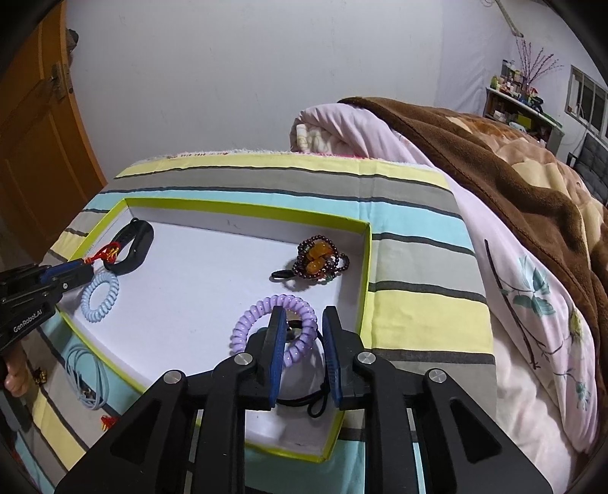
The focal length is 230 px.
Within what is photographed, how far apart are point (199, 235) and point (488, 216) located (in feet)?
1.258

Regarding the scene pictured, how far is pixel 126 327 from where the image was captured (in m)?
0.143

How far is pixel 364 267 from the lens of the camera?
0.145 metres

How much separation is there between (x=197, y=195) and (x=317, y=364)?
23.2 centimetres

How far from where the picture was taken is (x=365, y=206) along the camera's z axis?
0.222 m

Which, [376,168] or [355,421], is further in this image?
[376,168]

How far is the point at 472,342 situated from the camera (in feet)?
0.404

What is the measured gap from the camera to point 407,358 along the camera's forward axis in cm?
12.4

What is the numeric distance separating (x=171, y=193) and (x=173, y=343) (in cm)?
21.0

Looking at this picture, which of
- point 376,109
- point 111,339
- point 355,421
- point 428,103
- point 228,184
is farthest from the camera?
point 428,103

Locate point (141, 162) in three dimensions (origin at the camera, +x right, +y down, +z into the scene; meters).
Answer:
(-0.330, -0.190, 0.369)

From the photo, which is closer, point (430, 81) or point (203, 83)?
point (203, 83)

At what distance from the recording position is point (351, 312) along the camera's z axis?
0.149 metres

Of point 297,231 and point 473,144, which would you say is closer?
point 297,231

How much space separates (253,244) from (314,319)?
0.290ft

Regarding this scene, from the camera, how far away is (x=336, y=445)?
0.314ft

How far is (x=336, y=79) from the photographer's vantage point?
3.251ft

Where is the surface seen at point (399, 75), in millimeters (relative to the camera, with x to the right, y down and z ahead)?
(592, -1096, 1020)

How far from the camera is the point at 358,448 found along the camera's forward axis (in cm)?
9.3

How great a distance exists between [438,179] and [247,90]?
1079 millimetres

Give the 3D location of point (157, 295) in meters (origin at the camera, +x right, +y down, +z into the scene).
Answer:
(-0.119, 0.033, 0.164)

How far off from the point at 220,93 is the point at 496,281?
49.17 inches

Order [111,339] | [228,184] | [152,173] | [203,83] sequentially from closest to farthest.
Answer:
[111,339] < [228,184] < [152,173] < [203,83]
